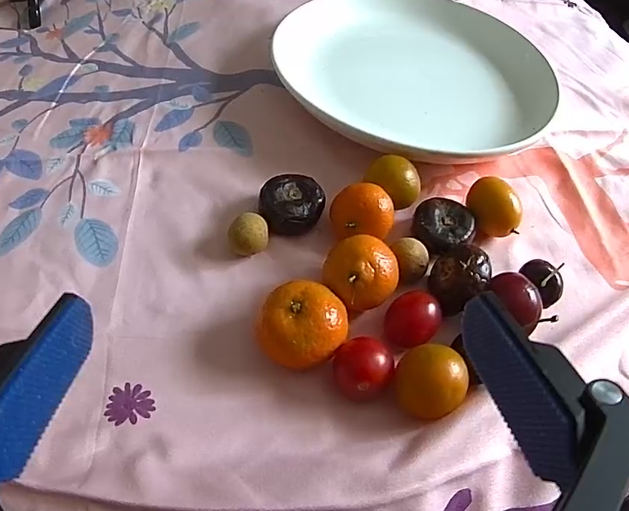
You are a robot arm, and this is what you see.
**Estimate depth: the surface at (216,377). Tell me briefly.**
Somewhere near 0.229 metres.

**Estimate depth: the surface at (419,284). Tell me briefly.**
Somewhere near 0.265 metres.

**Estimate depth: the surface at (122,456). Tell me briefly.**
Somewhere near 0.194 metres.

